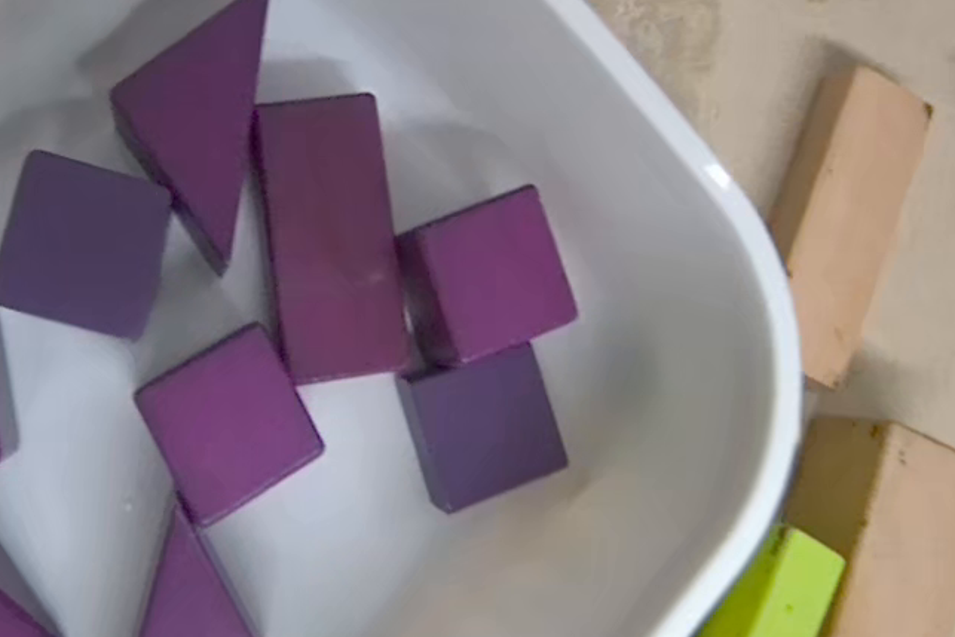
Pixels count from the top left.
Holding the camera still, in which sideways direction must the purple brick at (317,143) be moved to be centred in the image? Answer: right
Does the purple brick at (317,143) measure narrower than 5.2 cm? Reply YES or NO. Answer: YES
